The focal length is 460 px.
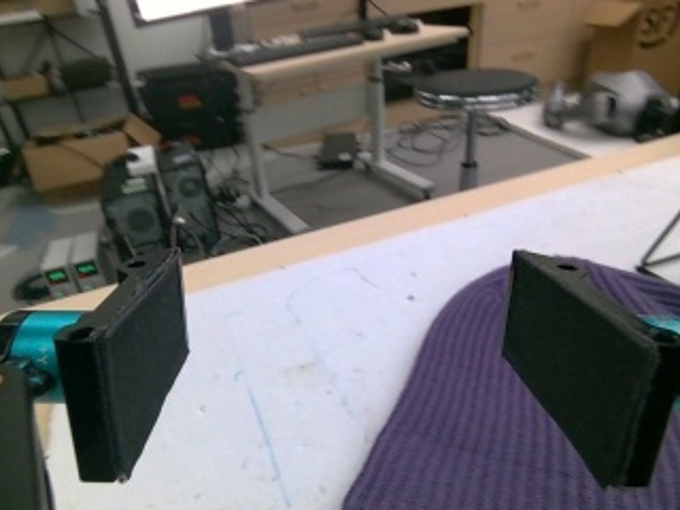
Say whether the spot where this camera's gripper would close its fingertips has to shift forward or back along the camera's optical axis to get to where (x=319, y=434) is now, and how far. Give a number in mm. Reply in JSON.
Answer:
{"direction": "forward", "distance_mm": 162}

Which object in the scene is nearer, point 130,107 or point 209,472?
point 209,472

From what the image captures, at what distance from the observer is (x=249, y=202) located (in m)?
2.029

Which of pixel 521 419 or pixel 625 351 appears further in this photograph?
pixel 521 419

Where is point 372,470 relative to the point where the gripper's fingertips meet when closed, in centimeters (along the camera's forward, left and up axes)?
(11.8, -1.6, -10.0)

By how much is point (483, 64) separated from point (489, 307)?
2814 mm

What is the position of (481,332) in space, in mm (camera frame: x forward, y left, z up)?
(312, -92, -51)

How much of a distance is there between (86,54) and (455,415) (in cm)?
316.8

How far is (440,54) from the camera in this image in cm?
272.5

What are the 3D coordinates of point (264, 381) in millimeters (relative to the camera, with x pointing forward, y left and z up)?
(314, 52, -87)

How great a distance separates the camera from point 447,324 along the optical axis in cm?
31.8

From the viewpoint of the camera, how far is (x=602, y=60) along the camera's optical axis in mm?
2778

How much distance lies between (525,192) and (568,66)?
9.509 feet

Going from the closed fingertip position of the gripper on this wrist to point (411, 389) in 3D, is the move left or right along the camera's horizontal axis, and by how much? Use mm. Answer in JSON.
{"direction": "right", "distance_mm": 42}

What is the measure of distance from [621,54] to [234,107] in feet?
7.133

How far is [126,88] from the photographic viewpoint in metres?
2.600

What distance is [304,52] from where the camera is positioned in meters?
1.451

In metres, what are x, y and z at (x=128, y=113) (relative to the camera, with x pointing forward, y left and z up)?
(2.765, 1.319, 0.883)

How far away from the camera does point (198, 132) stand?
269.3 centimetres

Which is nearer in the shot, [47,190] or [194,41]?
[47,190]

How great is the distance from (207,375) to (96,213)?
2132mm

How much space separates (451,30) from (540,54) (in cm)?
156.5

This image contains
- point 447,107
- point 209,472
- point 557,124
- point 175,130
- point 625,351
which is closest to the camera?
point 625,351

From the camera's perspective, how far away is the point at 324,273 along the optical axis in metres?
0.420

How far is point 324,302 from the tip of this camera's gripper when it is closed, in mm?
272

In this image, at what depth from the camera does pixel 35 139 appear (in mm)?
2309

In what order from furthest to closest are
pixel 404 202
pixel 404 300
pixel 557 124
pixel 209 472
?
1. pixel 557 124
2. pixel 404 202
3. pixel 404 300
4. pixel 209 472
